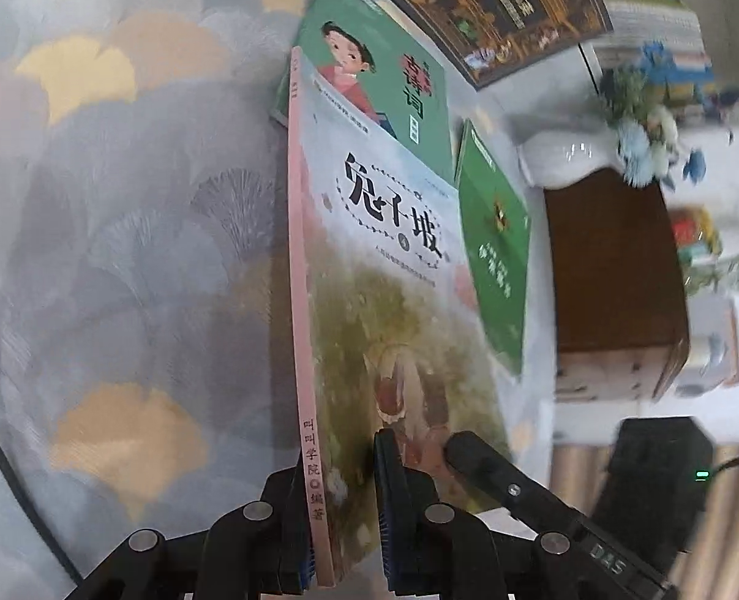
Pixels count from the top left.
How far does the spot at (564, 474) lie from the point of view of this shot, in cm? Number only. 148.6
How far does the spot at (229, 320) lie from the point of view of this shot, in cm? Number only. 13.8
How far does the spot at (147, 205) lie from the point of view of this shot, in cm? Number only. 11.7
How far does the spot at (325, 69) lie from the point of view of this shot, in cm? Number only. 19.9
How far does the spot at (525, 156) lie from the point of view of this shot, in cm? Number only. 52.5
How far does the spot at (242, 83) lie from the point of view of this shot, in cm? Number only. 15.4
